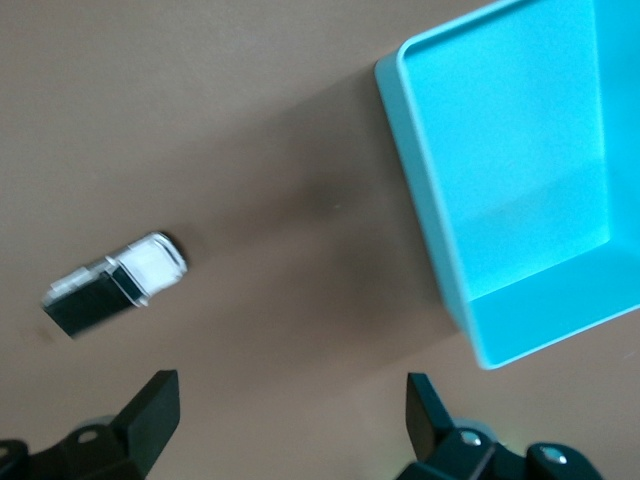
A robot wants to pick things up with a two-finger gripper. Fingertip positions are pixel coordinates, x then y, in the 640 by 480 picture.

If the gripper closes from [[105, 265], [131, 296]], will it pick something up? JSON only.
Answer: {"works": false, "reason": "too_narrow"}

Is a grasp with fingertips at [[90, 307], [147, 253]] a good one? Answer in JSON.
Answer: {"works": false, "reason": "too_narrow"}

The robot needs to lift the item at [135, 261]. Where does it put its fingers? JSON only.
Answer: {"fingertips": [[90, 246], [145, 312]]}

